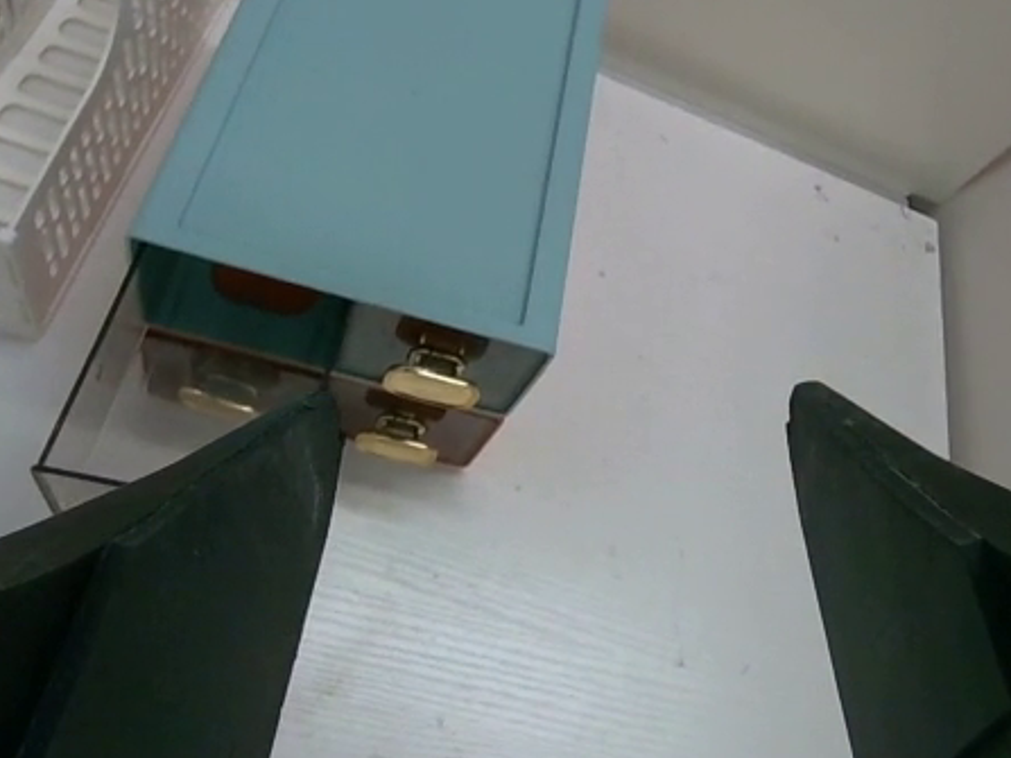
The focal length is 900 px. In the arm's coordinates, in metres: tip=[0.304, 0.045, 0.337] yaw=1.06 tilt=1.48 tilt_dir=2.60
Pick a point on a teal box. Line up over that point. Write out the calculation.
Teal box: at (356, 216)
Where the gripper would land: (332, 712)
Offset right in the image ≈ -0.033 m, after correcting for the viewing angle (in raw pixels, the point is right of the landing spot)
Offset up in the image ≈ 0.156 m
Image right, in the arm's axes = (cos(yaw), sin(yaw)) = (cos(1.06), sin(1.06)) = (0.489, 0.872)
Image up, in the arm's axes = (-sin(yaw), cos(yaw)) = (-0.872, 0.489)
Move = offset right × image right + offset up × image up = -0.033 × (0.489, 0.872) + 0.156 × (-0.872, 0.489) = (-0.152, 0.048) m
Goal = tip + move = (0.304, 0.045) + (-0.152, 0.048) = (0.152, 0.093) m
Distance to move = √((-0.152)² + 0.048²) = 0.159 m
Lined up before the move (within 0.02 m)? 0.159 ≥ 0.02, so no
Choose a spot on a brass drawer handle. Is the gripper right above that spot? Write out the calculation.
Brass drawer handle: at (433, 374)
Where the gripper would land: (332, 712)
Offset right in the image ≈ 0.008 m
Offset up in the image ≈ 0.106 m
Image right, in the arm's axes = (cos(yaw), sin(yaw)) = (cos(1.06), sin(1.06)) = (0.489, 0.872)
Image up, in the arm's axes = (-sin(yaw), cos(yaw)) = (-0.872, 0.489)
Move = offset right × image right + offset up × image up = 0.008 × (0.489, 0.872) + 0.106 × (-0.872, 0.489) = (-0.089, 0.059) m
Goal = tip + move = (0.304, 0.045) + (-0.089, 0.059) = (0.215, 0.104) m
Distance to move = √((-0.089)² + 0.059²) = 0.107 m
Lined up (within 0.02 m)? 0.107 ≥ 0.02, so no
